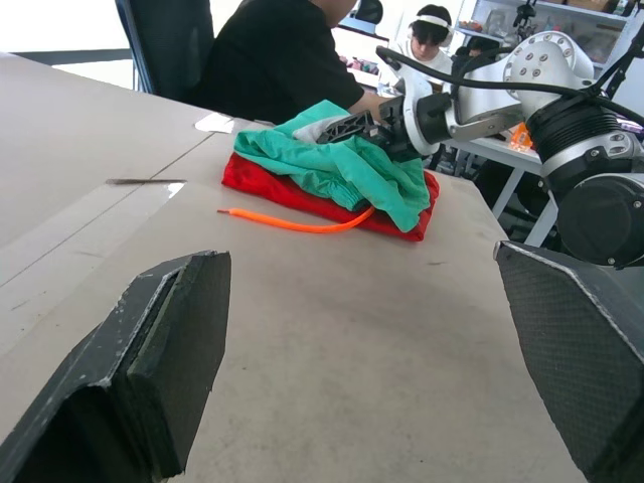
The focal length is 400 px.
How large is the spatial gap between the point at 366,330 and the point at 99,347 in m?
0.217

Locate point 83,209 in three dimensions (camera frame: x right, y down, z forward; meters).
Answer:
(-0.191, -0.024, 0.315)

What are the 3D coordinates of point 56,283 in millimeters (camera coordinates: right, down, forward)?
(-160, 26, 237)

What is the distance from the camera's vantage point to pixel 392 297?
30.3 cm

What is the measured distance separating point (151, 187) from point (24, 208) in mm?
105

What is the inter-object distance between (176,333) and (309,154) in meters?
0.340

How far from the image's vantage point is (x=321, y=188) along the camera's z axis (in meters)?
0.389

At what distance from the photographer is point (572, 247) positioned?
303 mm

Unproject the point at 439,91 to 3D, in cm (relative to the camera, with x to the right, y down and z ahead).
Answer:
(11.3, -14.3, 37.9)

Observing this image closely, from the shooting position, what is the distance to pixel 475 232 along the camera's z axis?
0.455m

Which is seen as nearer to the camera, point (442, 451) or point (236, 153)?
point (442, 451)

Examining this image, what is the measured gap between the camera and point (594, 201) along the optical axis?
0.283 m

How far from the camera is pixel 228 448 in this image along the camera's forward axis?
0.570 ft

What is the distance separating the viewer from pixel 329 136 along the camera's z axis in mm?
411

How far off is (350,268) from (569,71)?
0.759 ft

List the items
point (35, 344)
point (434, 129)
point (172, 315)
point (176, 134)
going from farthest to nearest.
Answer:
point (176, 134)
point (434, 129)
point (35, 344)
point (172, 315)

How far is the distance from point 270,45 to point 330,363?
2.756 feet

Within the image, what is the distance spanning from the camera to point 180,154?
47.3 cm

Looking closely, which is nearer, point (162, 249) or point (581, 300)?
point (581, 300)

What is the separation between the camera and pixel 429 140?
1.234ft

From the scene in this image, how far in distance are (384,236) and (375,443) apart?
23.0 centimetres

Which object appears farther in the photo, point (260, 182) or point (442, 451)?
point (260, 182)

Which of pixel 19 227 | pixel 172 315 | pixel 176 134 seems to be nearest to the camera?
pixel 172 315
